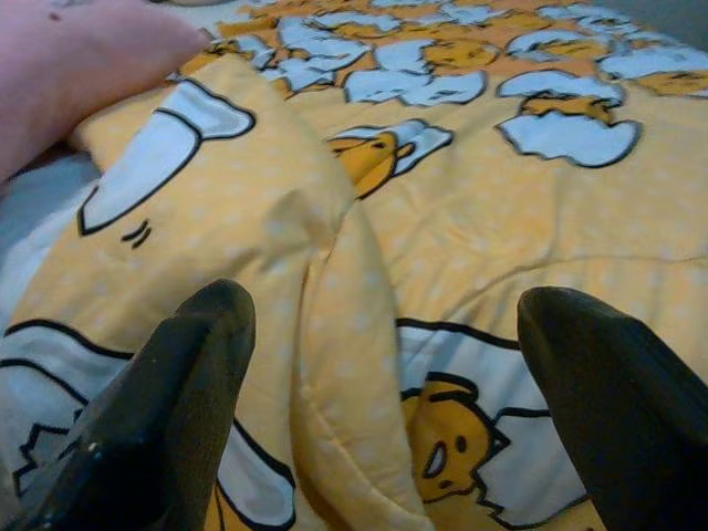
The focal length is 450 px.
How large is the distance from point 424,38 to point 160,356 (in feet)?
2.67

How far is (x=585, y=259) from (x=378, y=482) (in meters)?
0.20

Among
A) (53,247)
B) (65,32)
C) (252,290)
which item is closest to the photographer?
(252,290)

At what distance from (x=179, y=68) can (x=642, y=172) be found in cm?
48.8

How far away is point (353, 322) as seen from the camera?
25.9 centimetres

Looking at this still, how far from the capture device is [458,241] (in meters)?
0.31

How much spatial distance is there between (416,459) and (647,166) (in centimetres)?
30.6

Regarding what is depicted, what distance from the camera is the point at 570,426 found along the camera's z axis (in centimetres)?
8.5

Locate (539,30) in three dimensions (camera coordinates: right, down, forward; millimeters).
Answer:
(322, -400, 778)

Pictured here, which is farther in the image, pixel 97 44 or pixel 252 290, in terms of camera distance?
pixel 97 44

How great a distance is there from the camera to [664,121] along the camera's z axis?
0.44 m

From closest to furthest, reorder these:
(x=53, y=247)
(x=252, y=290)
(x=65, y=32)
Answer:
(x=252, y=290) < (x=53, y=247) < (x=65, y=32)

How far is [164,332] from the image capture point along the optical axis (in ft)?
0.24

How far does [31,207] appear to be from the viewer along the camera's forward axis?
368 millimetres

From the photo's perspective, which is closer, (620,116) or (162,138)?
(162,138)

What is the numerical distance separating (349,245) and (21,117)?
29.3 centimetres

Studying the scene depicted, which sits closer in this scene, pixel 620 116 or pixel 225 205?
pixel 225 205

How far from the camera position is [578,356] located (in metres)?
0.08

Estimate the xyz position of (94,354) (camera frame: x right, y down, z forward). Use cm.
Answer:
(-16.8, 6.1, 29.0)

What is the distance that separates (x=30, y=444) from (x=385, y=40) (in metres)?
0.72

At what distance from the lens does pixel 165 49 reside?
48.0cm

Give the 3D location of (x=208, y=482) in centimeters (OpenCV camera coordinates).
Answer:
(-2.4, 3.7, 7.5)

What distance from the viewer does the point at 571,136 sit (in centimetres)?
41.8
